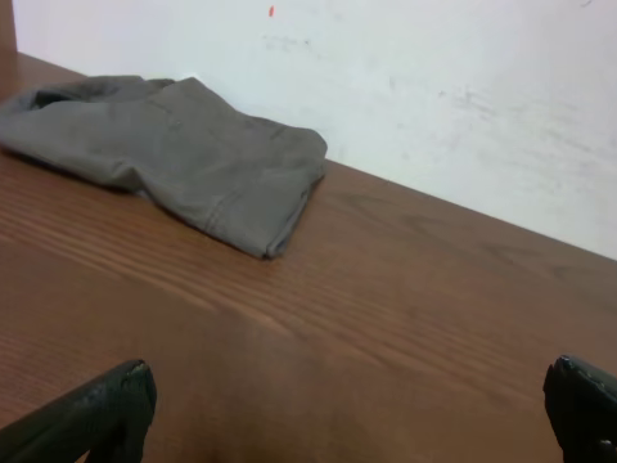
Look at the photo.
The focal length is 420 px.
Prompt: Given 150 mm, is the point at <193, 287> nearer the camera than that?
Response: No.

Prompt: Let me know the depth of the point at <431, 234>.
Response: It's about 508 mm away.

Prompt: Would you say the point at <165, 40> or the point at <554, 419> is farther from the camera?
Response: The point at <165, 40> lies farther out.

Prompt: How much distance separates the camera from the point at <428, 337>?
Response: 356 mm, roughly.

